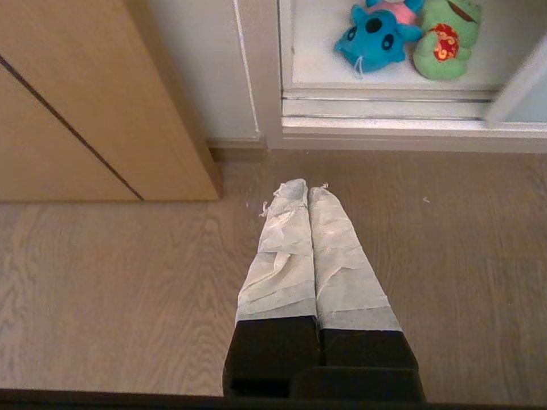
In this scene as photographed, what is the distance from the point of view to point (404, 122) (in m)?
0.775

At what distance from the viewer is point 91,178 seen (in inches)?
26.25

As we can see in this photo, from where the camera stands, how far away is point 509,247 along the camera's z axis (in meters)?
0.740

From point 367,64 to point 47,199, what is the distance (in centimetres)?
72.1

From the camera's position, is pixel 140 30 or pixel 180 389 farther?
pixel 180 389

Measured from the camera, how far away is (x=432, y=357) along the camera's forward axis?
66.8cm

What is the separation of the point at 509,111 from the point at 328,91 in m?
0.356

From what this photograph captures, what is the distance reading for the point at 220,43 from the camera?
53.0 cm

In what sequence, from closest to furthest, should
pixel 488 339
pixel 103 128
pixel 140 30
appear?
1. pixel 140 30
2. pixel 103 128
3. pixel 488 339

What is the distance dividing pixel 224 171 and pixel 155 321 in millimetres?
342

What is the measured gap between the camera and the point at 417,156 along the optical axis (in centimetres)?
82.2

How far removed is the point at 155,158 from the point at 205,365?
1.259ft

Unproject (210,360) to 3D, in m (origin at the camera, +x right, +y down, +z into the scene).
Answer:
(-0.117, 0.287, 0.676)

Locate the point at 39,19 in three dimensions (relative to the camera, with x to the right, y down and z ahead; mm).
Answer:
(-220, -174, 342)

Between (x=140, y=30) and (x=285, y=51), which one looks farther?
(x=285, y=51)

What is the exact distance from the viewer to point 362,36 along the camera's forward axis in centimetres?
73.2

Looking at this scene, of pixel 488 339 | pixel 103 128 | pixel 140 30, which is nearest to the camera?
pixel 140 30

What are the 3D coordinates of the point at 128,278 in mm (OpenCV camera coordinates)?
(-292, 148, 736)

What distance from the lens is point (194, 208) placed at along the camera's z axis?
31.02 inches

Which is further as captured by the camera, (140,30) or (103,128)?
(103,128)

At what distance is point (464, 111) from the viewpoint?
773mm

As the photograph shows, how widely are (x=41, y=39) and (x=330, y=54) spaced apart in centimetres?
60.5

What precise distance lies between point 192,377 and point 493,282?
599 millimetres
